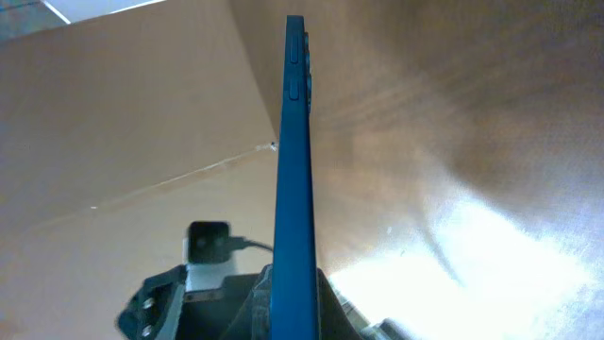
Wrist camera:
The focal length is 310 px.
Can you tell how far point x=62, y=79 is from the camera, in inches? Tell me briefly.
From where the picture was taken, point x=62, y=79 is about 27.9 in away.
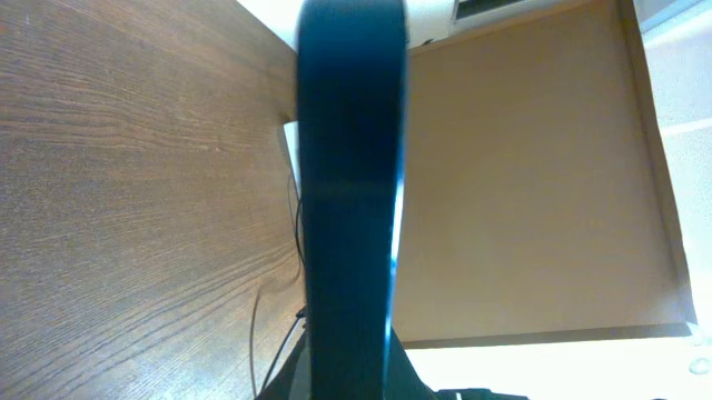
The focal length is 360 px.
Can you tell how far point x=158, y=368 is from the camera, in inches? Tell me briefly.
From where the picture was taken, point x=158, y=368 is about 11.3 in away.
